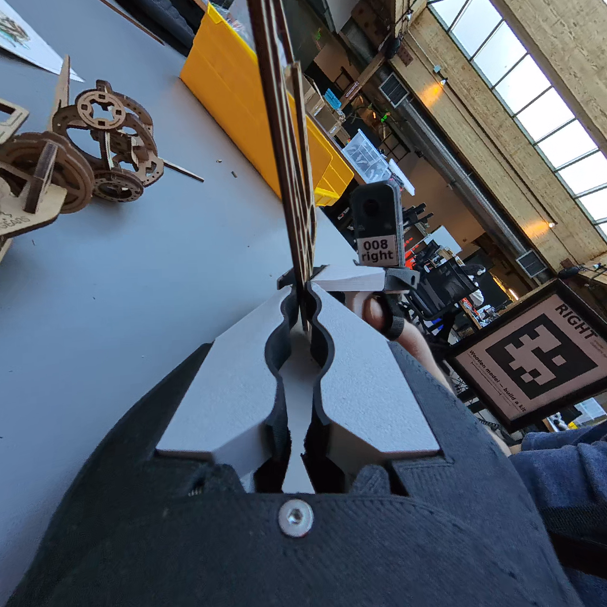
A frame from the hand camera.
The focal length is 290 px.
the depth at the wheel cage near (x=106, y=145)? 16.1cm
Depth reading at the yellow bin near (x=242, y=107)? 45.7cm
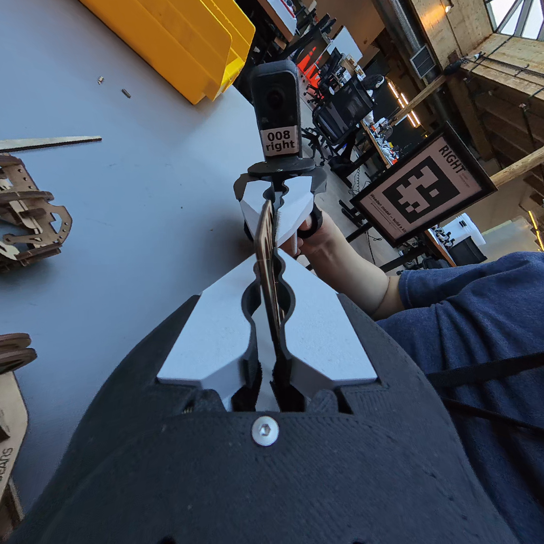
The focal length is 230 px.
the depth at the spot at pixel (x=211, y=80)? 31.4cm
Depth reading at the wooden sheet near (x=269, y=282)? 10.8cm
